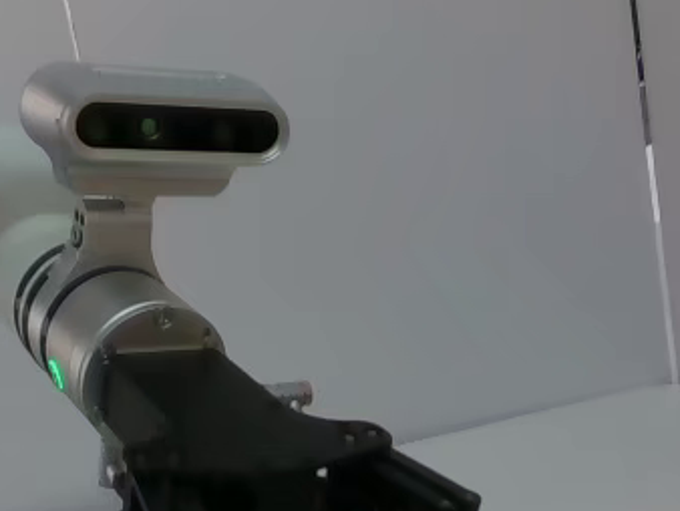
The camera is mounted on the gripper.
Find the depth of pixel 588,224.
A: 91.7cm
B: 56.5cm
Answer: A
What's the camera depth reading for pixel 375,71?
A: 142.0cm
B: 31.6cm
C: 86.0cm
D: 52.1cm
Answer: C
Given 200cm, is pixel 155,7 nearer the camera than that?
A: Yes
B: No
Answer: A
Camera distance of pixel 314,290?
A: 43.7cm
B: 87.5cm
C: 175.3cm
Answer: B
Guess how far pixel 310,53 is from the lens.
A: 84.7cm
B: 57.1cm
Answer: A
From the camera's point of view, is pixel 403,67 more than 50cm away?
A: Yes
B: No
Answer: A
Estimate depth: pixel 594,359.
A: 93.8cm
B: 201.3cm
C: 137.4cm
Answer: A
